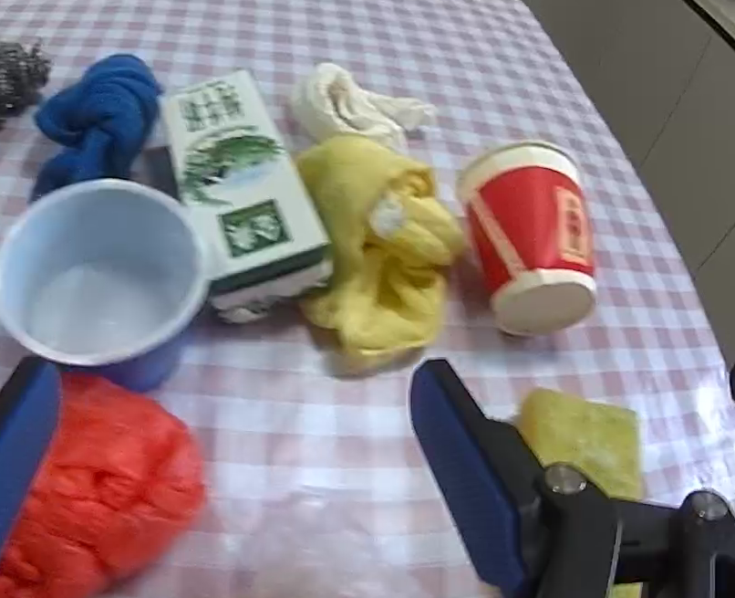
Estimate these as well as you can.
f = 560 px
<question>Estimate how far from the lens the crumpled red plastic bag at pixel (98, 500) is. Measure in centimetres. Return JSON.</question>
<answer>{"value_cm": 14.8}</answer>
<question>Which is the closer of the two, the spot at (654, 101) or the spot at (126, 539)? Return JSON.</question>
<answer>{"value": "spot at (126, 539)"}</answer>
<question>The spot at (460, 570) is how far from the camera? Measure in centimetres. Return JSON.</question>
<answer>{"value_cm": 20.8}</answer>
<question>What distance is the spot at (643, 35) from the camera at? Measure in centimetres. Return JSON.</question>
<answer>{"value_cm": 156.5}</answer>
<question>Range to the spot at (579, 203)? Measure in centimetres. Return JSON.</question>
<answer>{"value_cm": 27.3}</answer>
